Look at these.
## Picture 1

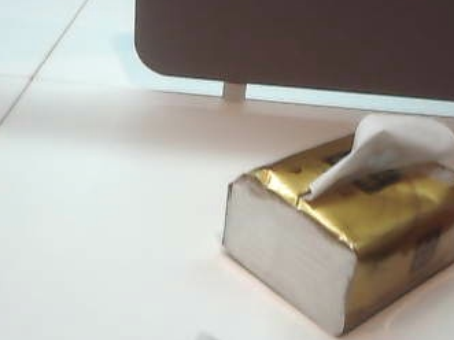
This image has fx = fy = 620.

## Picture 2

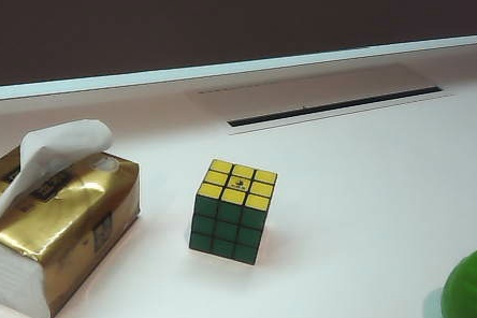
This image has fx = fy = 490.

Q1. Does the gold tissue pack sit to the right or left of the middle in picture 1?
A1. Right.

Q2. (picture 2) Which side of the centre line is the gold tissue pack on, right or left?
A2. Left.

